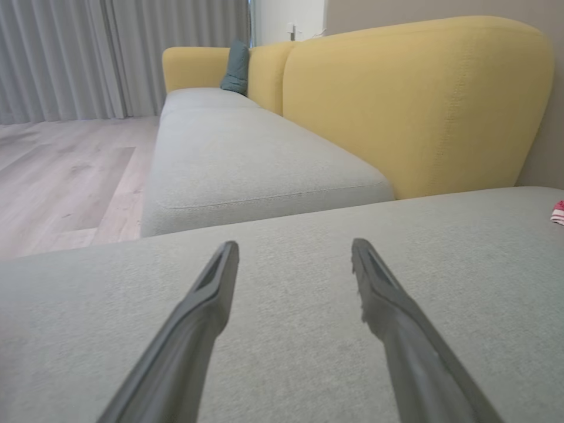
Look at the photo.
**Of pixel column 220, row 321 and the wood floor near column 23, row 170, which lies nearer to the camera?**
pixel column 220, row 321

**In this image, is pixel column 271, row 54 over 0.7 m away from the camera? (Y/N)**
Y

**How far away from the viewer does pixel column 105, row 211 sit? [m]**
1.25

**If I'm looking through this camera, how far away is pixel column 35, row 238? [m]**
1.05

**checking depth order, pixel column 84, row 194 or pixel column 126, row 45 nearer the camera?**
pixel column 84, row 194

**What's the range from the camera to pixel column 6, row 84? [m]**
2.87

